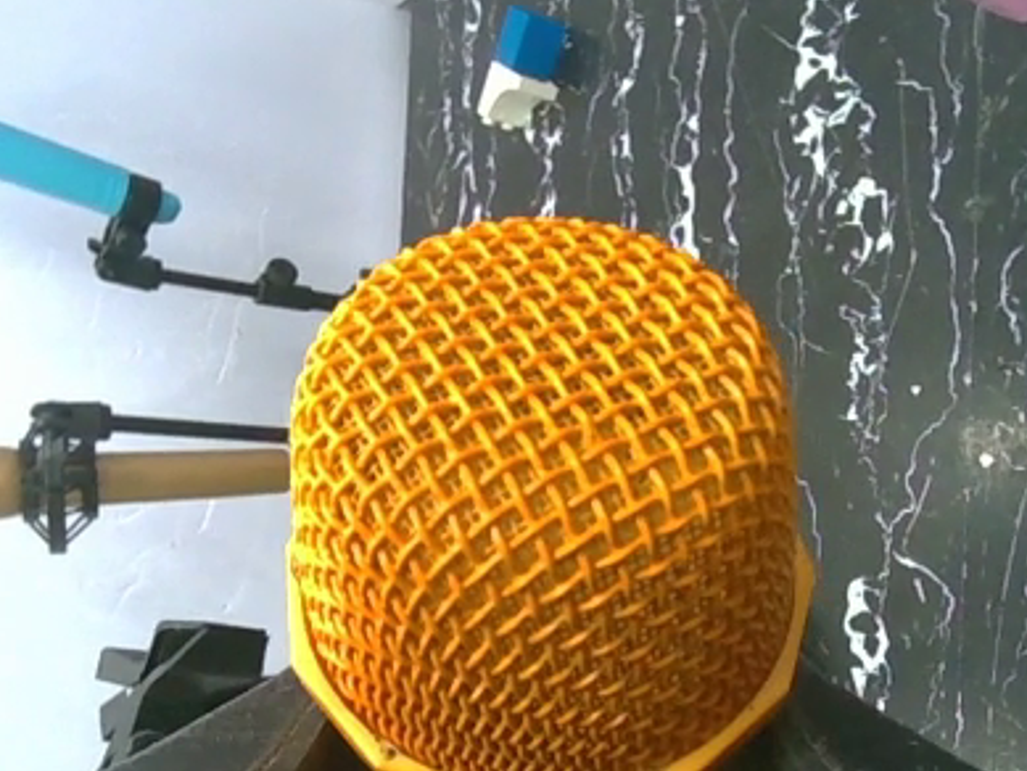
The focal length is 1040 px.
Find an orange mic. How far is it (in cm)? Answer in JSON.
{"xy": [550, 569], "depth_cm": 8.4}
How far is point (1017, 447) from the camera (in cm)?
42.1
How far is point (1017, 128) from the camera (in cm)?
42.9
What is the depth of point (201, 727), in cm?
9.5
